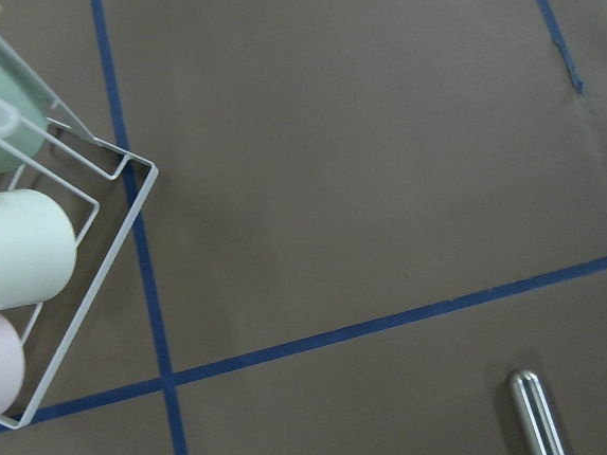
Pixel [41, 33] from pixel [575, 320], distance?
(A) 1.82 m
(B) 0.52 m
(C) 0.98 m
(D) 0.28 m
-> B
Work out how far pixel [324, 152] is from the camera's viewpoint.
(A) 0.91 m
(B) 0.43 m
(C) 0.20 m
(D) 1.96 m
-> B
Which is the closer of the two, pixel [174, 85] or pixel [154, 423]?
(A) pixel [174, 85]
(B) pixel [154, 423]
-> B
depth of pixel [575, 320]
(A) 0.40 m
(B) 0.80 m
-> A
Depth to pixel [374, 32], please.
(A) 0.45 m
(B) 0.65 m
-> A
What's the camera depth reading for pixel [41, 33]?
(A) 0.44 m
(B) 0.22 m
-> A
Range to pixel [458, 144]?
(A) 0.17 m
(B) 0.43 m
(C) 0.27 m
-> B
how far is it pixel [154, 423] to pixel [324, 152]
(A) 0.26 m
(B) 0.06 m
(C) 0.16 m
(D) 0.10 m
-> A
